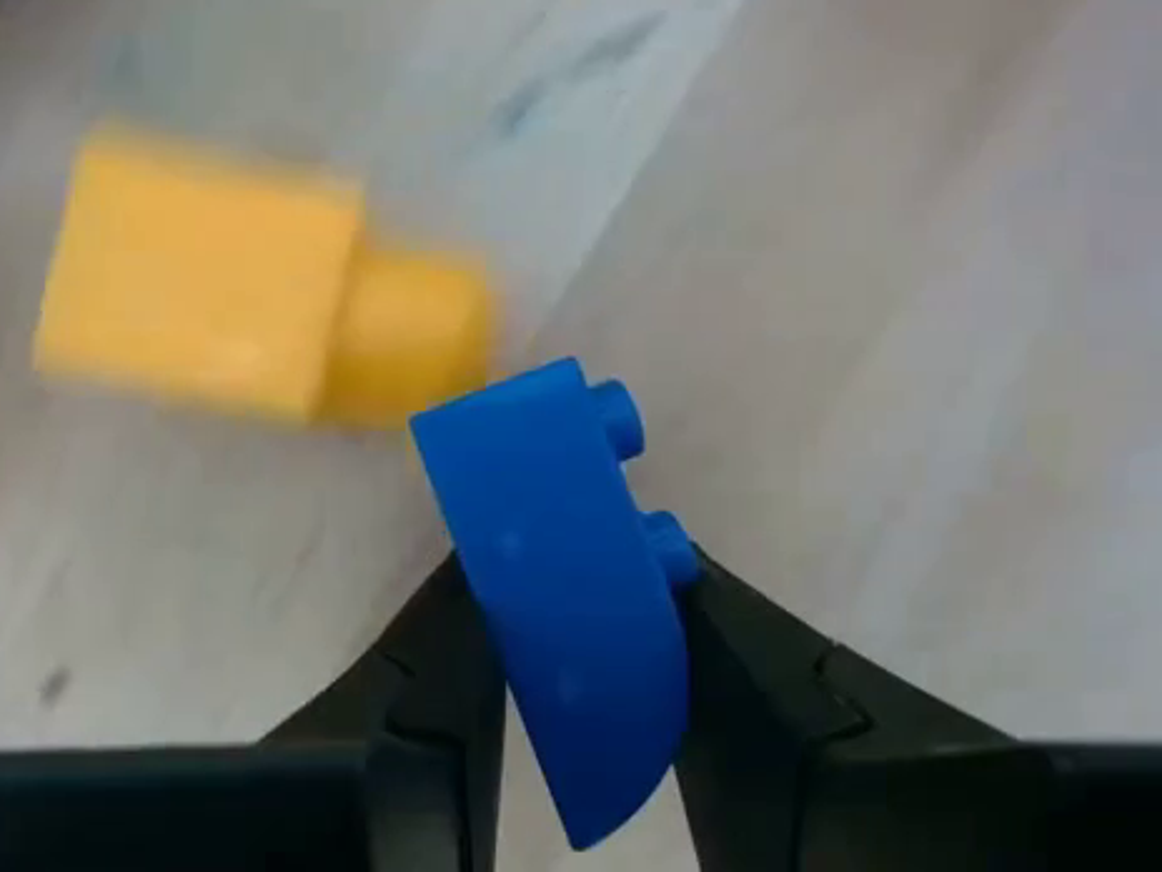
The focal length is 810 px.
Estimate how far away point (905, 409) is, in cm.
13.8
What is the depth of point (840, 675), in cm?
6.7
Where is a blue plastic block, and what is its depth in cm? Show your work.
Pixel: (577, 560)
Edges: (510, 382), (663, 774)
Apparent size = √((663 - 510)² + (774 - 382)²) = 421 px
Real size ≈ 4.4 cm
Depth = focal length × real size / apparent size = 810 × 4.4 / 421 = 8.5 cm
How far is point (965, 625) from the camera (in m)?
0.137
